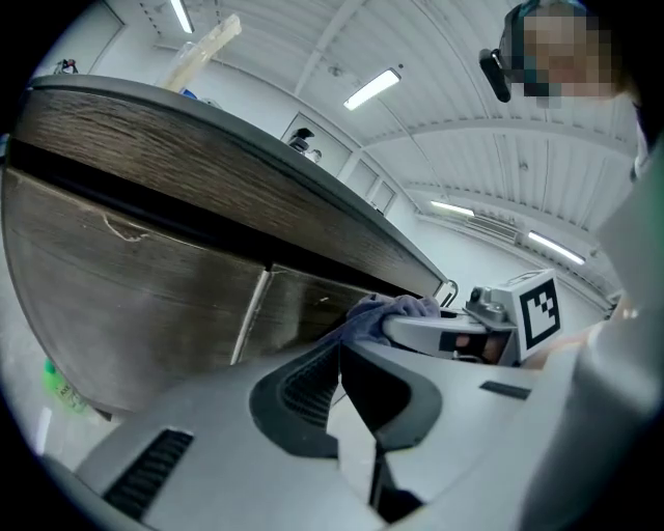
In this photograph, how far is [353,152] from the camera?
3.373 m

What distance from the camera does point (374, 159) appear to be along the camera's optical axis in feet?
11.513

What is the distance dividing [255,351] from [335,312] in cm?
11.8

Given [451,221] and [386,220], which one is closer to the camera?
[386,220]

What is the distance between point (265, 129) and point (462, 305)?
5974 millimetres

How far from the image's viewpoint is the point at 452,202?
320.2 centimetres

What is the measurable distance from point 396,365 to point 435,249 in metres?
5.116

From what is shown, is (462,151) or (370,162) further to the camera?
(370,162)

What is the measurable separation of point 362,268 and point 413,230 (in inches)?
222.10

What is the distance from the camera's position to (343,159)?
3418 mm

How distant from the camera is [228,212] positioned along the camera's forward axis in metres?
0.097

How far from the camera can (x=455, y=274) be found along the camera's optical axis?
355.1cm

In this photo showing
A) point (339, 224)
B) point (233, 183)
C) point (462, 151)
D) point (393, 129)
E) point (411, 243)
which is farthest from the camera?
point (393, 129)

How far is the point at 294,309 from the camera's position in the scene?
17.2 centimetres

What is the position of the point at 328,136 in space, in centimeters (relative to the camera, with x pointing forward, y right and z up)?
(302.0, -13.8, 295.6)

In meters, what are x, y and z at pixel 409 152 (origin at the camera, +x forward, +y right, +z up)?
(2.711, 1.571, 2.356)

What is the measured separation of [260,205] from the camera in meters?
0.106
